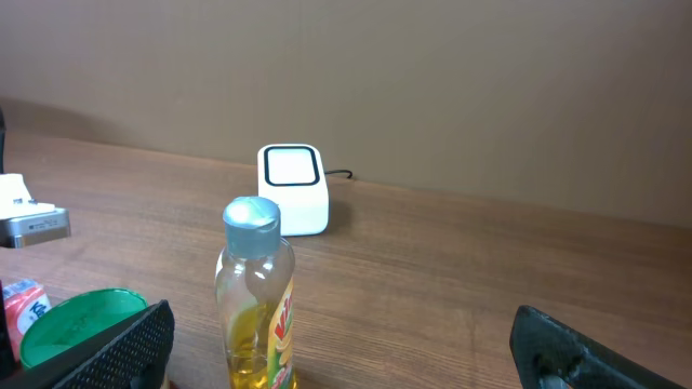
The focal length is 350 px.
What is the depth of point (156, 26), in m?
0.608
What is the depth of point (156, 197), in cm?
53.6
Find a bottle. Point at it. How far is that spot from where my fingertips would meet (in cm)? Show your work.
Where the fingertips would meet: pixel (341, 322), depth ~ 9.5 cm
Bottle: pixel (257, 259), depth ~ 19.4 cm
Forward = object depth - fingertip depth = 19.4 - 9.5 = 9.9 cm
Right of the fingertips ~ -4.7 cm
Down from the fingertips ~ 0.2 cm
Straight-line distance = sqrt(forward**2 + right**2 + down**2) = sqrt(9.9**2 + (-4.7)**2 + 0.2**2) = 11.0 cm
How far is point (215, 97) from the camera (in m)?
0.639
